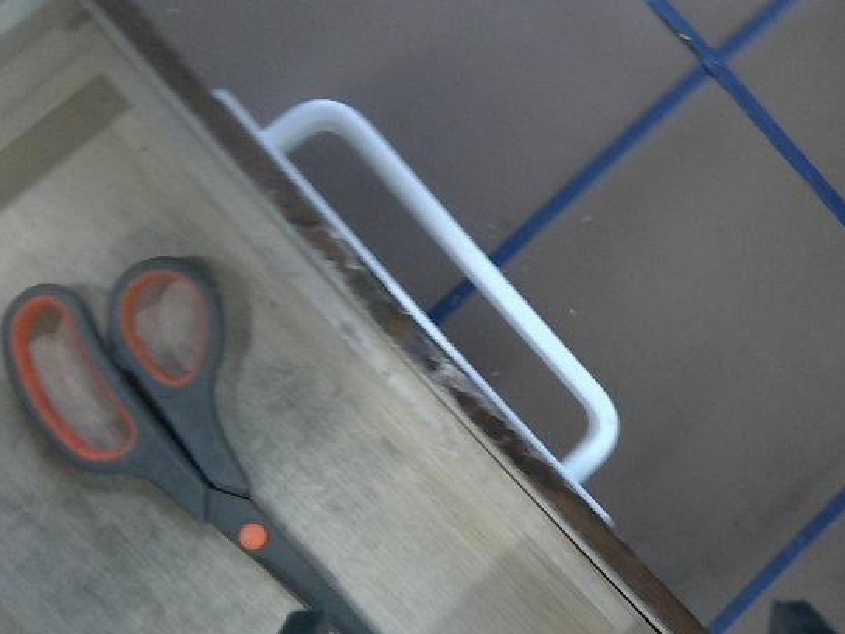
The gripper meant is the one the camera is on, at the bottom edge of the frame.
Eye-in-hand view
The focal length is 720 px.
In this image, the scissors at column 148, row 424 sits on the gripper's left.
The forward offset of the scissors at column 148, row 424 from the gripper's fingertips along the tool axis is 103 mm.
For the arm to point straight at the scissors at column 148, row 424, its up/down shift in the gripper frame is 23 mm up.
